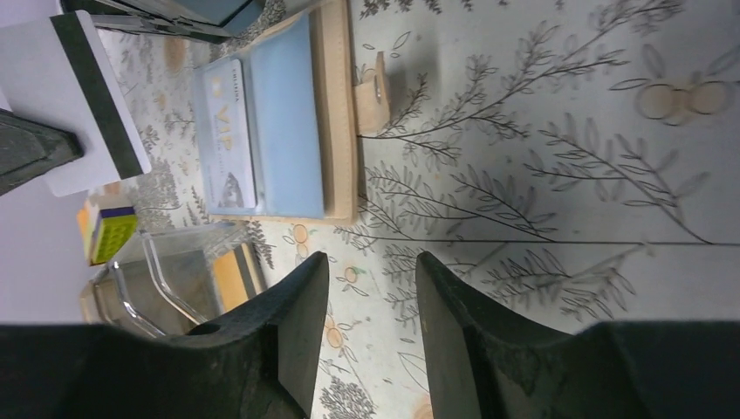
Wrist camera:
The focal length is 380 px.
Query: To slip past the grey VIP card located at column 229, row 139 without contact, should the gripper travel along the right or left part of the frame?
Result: right
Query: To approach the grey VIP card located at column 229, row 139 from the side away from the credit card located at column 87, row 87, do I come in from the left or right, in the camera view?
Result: right
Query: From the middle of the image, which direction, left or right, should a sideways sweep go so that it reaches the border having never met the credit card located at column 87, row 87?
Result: right
